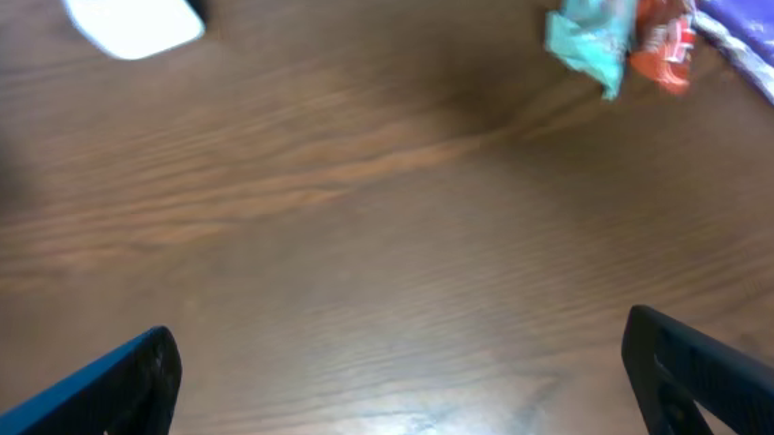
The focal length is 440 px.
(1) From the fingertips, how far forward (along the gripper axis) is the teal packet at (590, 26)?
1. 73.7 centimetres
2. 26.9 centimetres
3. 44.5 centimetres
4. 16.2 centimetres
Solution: 2. 26.9 centimetres
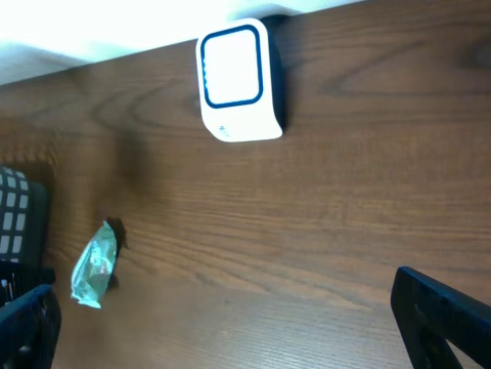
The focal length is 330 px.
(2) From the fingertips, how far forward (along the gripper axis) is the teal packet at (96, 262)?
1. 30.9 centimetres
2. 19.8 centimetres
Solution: 1. 30.9 centimetres
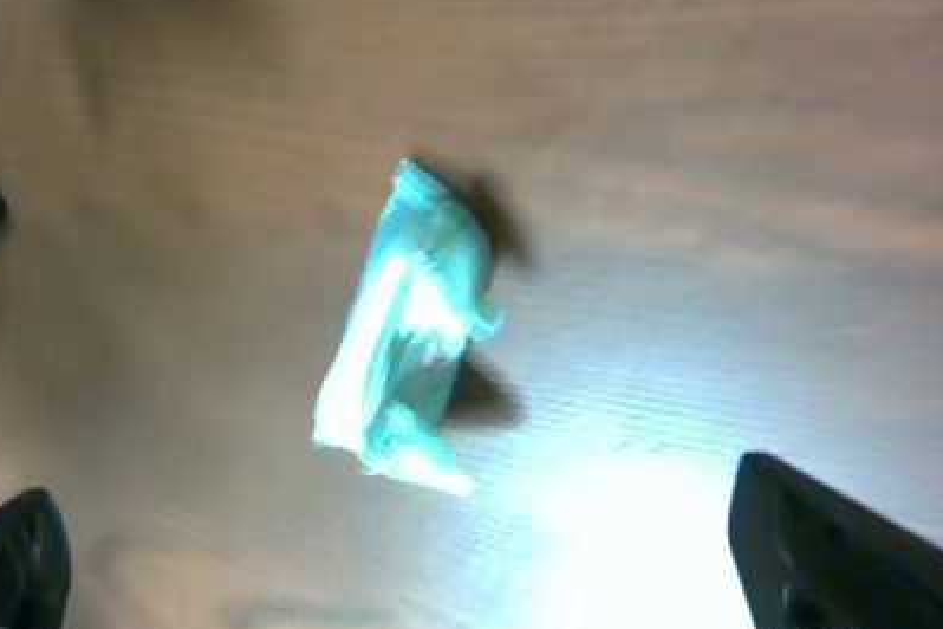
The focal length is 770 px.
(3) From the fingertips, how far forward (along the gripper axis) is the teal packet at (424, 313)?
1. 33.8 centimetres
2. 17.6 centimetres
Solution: 2. 17.6 centimetres
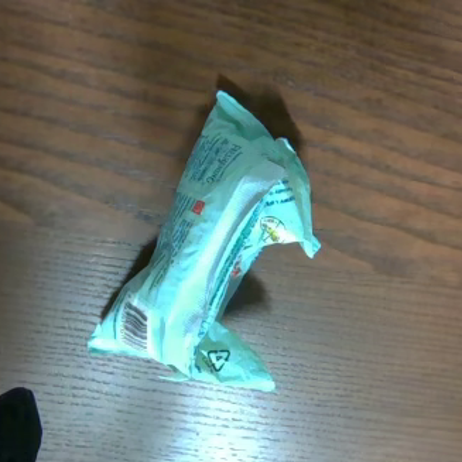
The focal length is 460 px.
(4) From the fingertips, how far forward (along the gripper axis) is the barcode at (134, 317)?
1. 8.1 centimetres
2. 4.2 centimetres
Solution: 1. 8.1 centimetres
